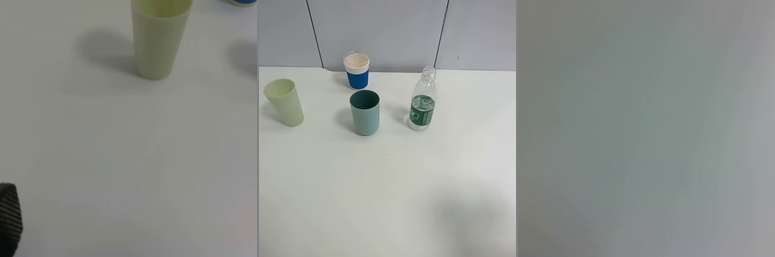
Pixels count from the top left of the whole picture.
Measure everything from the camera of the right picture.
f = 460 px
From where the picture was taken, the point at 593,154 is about 36.8 centimetres away.
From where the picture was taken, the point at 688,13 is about 45.9 centimetres away.
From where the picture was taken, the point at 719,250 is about 33.5 centimetres away.
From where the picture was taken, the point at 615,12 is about 45.0 centimetres away.
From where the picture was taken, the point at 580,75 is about 40.6 centimetres away.
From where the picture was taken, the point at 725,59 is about 43.2 centimetres away.
